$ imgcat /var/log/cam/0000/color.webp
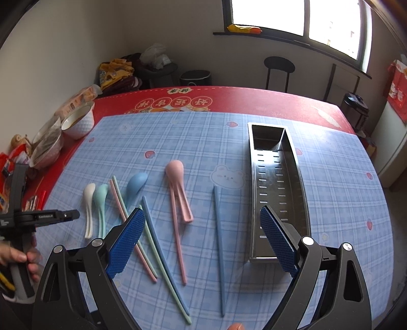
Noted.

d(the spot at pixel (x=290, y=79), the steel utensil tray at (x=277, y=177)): 1204 mm
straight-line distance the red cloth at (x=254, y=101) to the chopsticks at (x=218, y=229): 425 mm
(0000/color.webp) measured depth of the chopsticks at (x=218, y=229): 235 mm
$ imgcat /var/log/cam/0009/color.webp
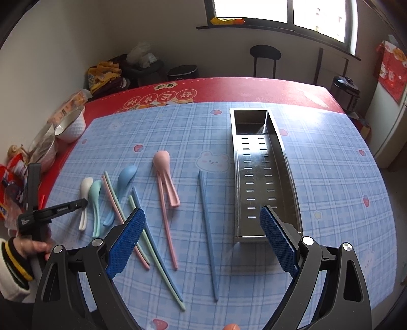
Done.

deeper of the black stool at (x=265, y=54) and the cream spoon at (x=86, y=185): the black stool
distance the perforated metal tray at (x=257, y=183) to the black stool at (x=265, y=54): 1138 mm
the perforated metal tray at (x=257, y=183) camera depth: 267 mm
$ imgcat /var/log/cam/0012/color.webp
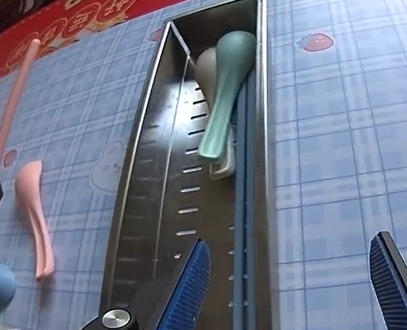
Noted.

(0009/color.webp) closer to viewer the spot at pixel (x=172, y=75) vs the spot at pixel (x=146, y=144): the spot at pixel (x=146, y=144)
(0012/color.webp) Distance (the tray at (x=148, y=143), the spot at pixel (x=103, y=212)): 69 mm
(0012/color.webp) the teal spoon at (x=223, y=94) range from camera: 270 mm
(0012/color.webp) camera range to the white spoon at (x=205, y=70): 292 mm
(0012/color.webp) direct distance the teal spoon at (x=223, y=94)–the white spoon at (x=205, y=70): 35 mm
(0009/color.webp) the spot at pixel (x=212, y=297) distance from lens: 168 mm
